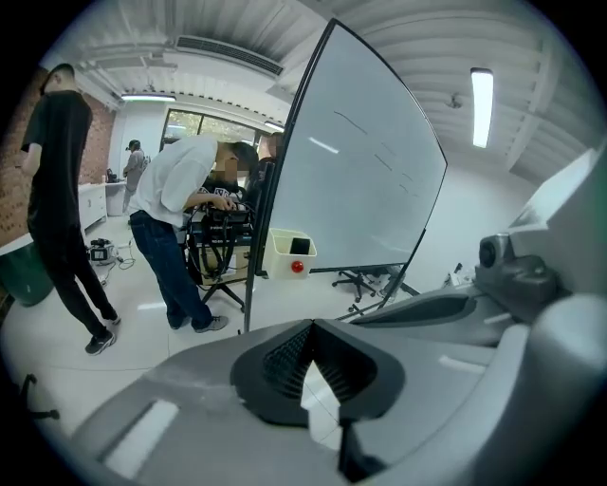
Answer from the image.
The depth at the spot at pixel (331,362) is 7.5 centimetres.
Of the spot at pixel (223,216) and the spot at pixel (280,242), the more remote from the camera is the spot at pixel (223,216).
The spot at pixel (173,233) and the spot at pixel (198,328) differ in depth, and the closer of them is the spot at pixel (173,233).
Between the spot at pixel (337,352) and the spot at pixel (224,215), the greater distance from the camera belongs to the spot at pixel (224,215).
The 3D distance between the spot at pixel (198,328) and the spot at pixel (280,242) comes to 112.6 centimetres.
The spot at pixel (224,215) and the spot at pixel (331,362) are 96.0 centimetres apart.
